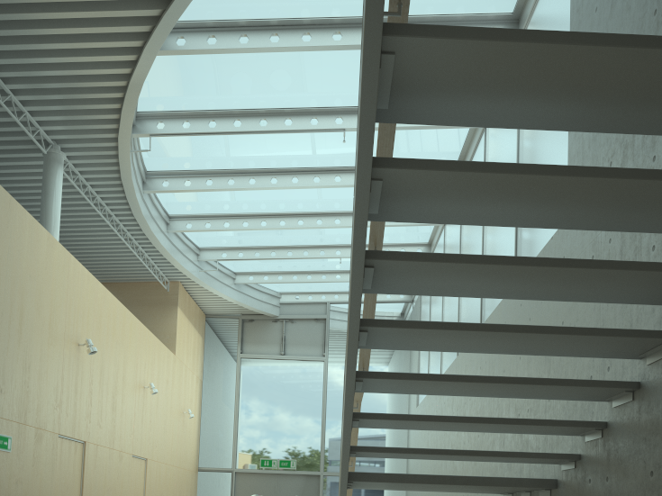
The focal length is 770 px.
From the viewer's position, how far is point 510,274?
3280 mm

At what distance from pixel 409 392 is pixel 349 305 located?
49.1 inches

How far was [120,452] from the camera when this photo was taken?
10.7 m

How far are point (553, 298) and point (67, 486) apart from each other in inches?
274

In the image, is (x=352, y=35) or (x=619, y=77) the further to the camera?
(x=352, y=35)

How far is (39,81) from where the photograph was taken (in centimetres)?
807

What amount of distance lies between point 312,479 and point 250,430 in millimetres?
1772

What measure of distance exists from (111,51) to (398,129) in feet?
11.6

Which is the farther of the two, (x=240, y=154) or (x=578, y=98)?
(x=240, y=154)

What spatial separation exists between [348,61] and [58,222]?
11.9ft

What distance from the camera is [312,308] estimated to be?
58.6 feet

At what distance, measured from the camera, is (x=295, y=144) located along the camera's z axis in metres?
10.6

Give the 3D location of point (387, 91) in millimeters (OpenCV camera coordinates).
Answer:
(181, -473, 2630)

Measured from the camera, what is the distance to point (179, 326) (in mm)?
14920

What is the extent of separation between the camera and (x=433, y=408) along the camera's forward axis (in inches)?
494

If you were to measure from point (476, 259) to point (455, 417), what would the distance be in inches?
60.4

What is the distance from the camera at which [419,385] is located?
4.15 meters

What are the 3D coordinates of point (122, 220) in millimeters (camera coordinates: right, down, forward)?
(-3035, -366, 11790)

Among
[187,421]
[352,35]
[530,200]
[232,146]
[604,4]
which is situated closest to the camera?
[530,200]

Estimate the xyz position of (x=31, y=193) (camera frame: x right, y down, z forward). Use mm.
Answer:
(-3932, -668, 10753)

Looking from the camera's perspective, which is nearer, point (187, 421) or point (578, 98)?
point (578, 98)

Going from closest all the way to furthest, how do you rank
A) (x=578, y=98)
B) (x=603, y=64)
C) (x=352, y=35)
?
(x=603, y=64) → (x=578, y=98) → (x=352, y=35)

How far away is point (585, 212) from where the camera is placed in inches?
120
